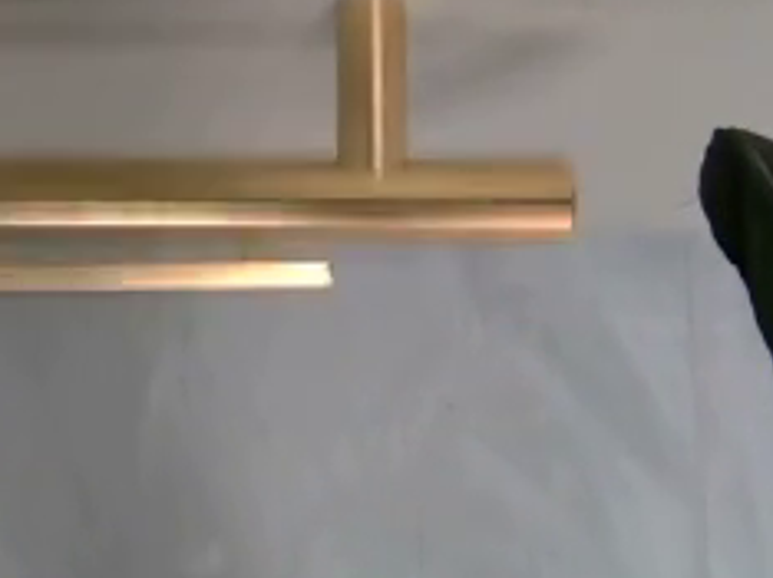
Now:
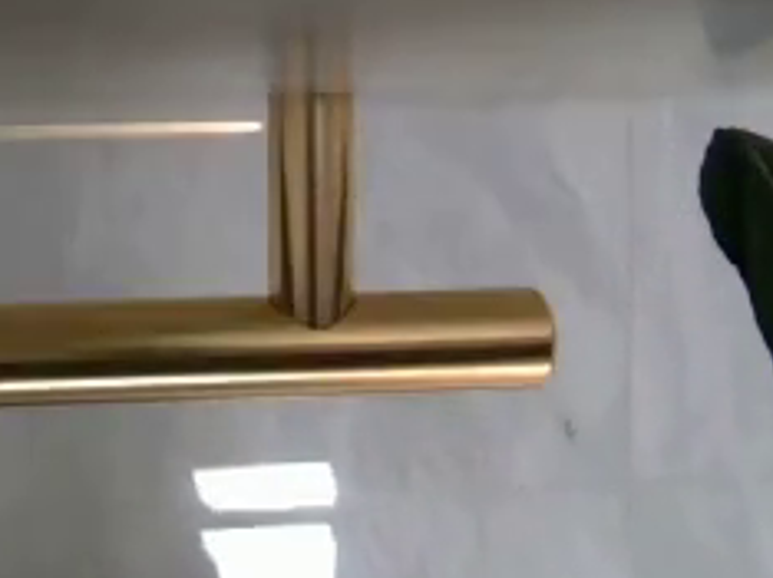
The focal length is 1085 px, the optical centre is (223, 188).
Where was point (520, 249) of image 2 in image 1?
[588, 430]
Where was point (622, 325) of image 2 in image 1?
[694, 510]
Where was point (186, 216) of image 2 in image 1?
[259, 390]
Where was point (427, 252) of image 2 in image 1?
[494, 431]
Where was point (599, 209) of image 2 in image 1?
[664, 392]
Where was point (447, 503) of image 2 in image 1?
out of view
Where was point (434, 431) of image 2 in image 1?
out of view
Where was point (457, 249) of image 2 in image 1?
[523, 428]
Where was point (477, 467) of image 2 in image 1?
out of view
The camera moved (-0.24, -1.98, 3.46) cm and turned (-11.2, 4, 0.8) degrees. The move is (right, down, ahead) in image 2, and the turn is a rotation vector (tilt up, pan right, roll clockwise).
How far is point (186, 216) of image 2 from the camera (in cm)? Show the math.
Match in image 1: (259, 390)
Lens distortion: small
With the camera's turn undone = (259, 390) rotated by (11.2, -4, -0.8) degrees = (184, 176)
Disparity in y = 176 − 216 = -40 px
Pixels from centre = 176 − 188 = -12 px
Depth = (focal length × move down − pixels from centre × move ahead) / disparity = (1085 × (-1.98) − (-12) × 3.46) / (-40) = (-2148.3 − (-41.52)) / (-40) = -2106.78 / (-40) = 52.7 cm
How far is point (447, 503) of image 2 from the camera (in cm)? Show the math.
Match in image 1: out of view, so can't triangulate
Depth by eye ≈ 55.0 cm
